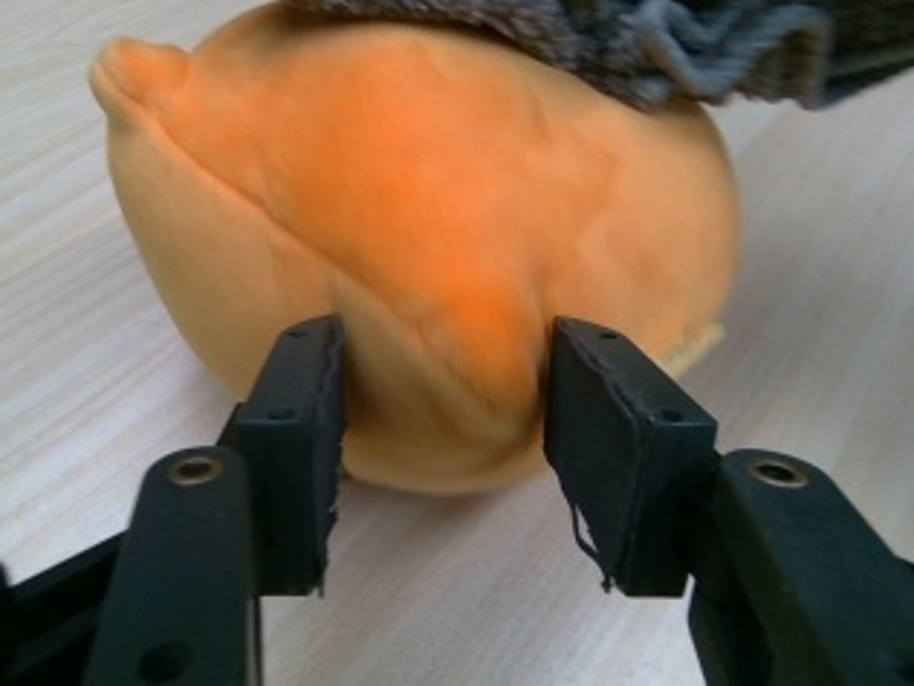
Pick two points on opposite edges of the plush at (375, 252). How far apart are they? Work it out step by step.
Actual size ~ 12.7 cm
Opposite edges: (125, 215), (720, 303)
Size in pixels = sqrt((720 - 125)**2 + (303 - 215)**2) = 601 px
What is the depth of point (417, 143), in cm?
12.0
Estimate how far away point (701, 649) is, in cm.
7.2
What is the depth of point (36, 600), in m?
0.06
